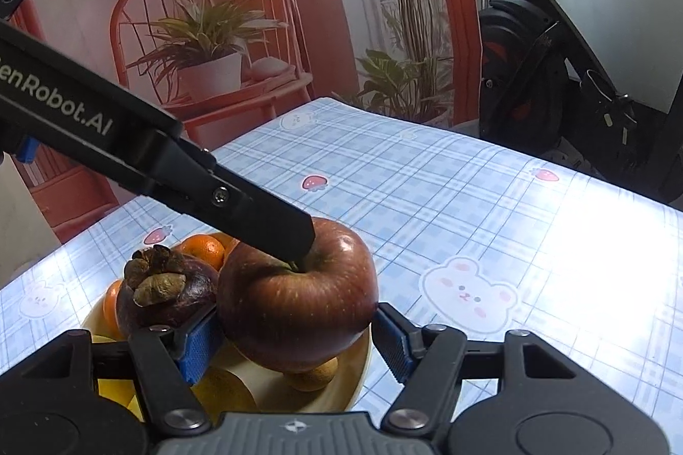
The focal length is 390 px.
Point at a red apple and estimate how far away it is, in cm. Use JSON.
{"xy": [288, 319], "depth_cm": 11.7}
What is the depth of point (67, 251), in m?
0.359
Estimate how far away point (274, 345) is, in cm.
11.9
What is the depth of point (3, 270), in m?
1.043
